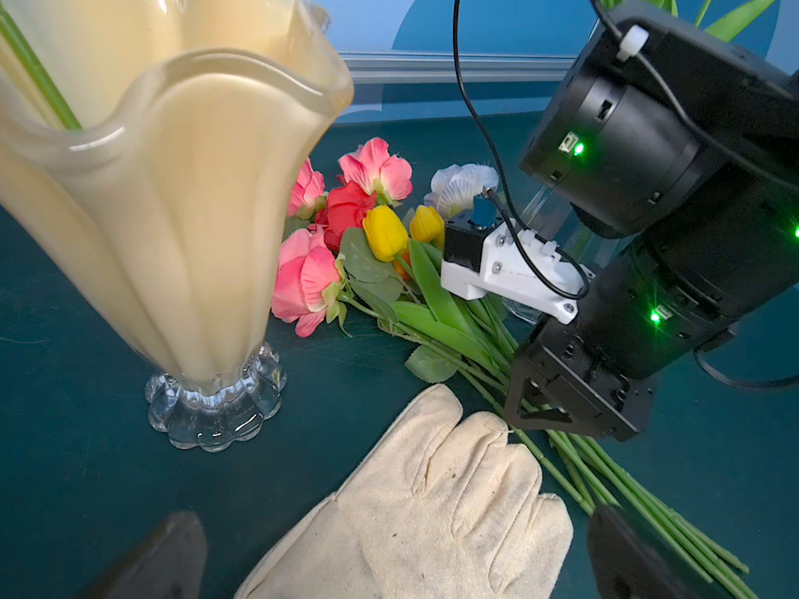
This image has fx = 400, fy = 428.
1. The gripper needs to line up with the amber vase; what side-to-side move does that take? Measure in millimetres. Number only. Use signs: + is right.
-72
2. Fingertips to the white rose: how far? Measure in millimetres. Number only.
353
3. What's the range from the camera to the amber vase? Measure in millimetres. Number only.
101
